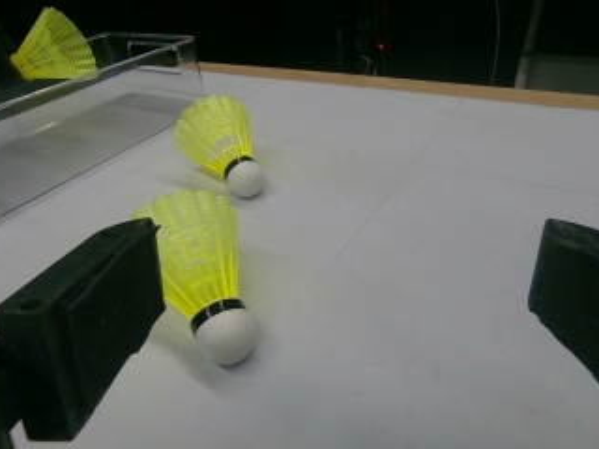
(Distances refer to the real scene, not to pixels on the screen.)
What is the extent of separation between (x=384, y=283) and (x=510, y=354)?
69 millimetres

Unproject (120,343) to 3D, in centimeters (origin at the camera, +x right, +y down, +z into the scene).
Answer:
(-3.2, 2.2, 7.5)

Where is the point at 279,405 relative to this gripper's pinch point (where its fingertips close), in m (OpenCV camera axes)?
(-0.020, 0.069, 0.058)

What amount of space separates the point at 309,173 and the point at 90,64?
9.72 inches

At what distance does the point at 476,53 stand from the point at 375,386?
1608 millimetres

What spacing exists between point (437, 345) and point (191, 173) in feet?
0.793

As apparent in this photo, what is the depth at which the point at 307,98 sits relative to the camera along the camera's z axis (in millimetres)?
459

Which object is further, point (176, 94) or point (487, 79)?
point (487, 79)

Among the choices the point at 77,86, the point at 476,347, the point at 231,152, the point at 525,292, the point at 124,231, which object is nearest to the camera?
the point at 124,231

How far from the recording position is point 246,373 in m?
0.184

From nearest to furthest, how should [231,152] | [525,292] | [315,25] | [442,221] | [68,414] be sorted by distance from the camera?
1. [68,414]
2. [525,292]
3. [442,221]
4. [231,152]
5. [315,25]

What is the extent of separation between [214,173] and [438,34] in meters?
1.461

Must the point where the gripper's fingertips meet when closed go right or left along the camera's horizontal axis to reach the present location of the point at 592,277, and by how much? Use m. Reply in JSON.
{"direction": "right", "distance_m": 0.043}

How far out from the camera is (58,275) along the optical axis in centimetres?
6.7

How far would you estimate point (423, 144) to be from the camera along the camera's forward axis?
13.41 inches

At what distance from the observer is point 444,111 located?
391 mm

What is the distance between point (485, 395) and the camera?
0.535ft

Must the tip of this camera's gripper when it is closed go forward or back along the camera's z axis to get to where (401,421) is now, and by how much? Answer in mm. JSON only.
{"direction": "forward", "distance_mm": 47}

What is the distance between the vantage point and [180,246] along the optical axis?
0.196 meters

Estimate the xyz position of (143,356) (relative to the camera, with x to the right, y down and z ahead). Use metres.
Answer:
(-0.075, 0.063, 0.197)

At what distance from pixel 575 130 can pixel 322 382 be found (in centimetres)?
31.2

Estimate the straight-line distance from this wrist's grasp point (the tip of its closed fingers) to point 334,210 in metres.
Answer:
0.168

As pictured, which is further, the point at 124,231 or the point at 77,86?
the point at 77,86

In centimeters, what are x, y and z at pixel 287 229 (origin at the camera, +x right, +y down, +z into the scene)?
(-0.8, 0.3, 26.7)

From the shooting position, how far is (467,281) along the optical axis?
0.214 m

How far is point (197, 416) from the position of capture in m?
0.170
